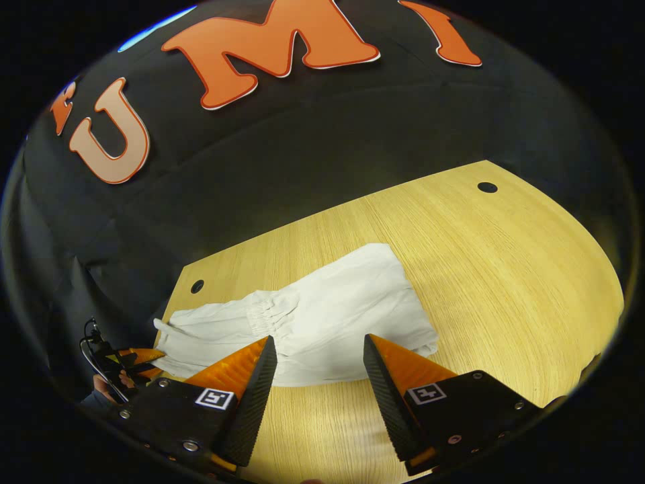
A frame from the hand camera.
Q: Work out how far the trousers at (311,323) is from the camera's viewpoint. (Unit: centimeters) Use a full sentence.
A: The trousers at (311,323) is at a depth of 30.5 cm.
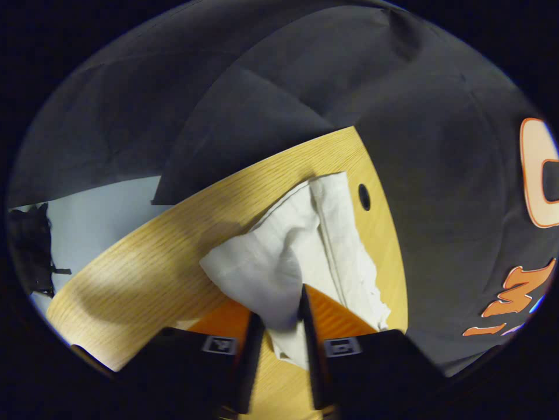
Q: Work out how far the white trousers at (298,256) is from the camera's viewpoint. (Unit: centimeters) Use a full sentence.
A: The white trousers at (298,256) is at a depth of 15.0 cm.
